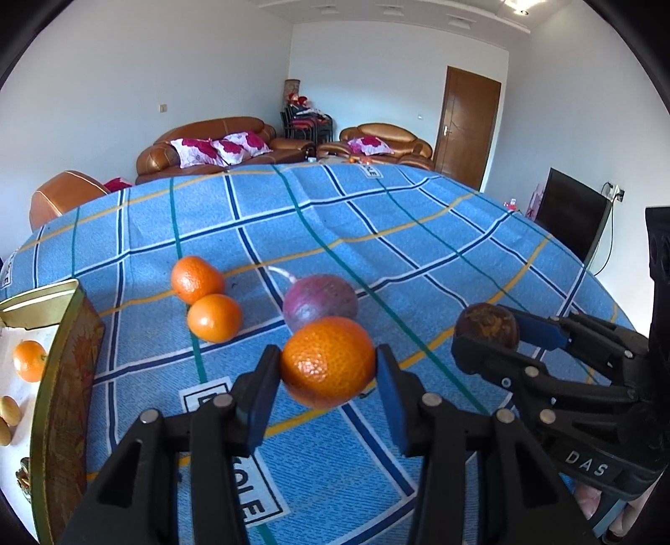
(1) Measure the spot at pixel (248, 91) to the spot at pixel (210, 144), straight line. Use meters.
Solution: ~1.506 m
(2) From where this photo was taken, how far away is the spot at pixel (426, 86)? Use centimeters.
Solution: ~279.8 cm
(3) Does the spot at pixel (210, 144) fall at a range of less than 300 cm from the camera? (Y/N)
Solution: Y
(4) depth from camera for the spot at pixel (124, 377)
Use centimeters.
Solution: ~13.5 cm
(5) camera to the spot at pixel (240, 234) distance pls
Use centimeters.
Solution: ~28.3 cm
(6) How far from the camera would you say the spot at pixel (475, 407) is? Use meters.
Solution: ~0.142 m
